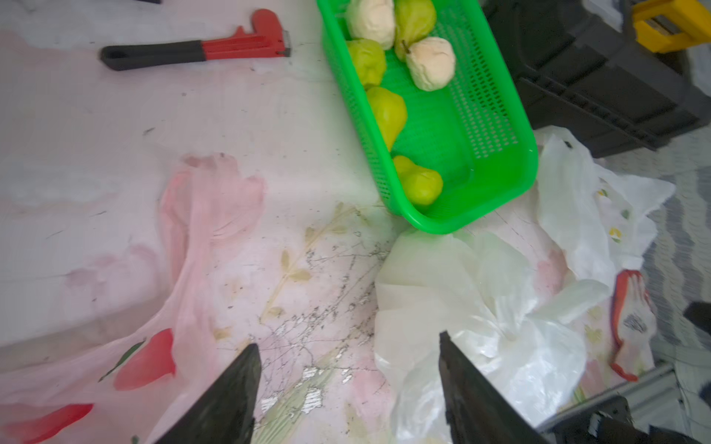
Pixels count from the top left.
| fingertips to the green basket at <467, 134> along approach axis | 40 centimeters |
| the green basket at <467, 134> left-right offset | Right by 21 centimeters |
